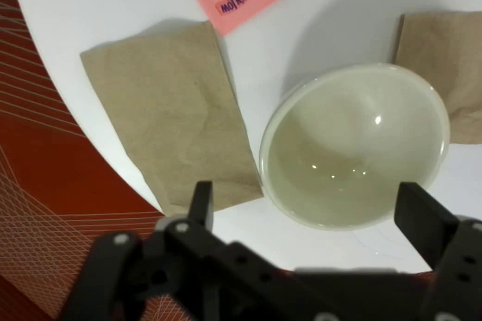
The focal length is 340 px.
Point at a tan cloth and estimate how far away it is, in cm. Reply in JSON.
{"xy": [157, 75], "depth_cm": 25.9}
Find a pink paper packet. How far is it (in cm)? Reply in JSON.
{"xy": [229, 5], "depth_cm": 23.5}
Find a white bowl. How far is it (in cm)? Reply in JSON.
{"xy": [355, 139], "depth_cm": 29.8}
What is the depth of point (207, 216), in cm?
12.9
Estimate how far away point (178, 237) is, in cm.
10.9
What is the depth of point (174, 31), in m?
0.24
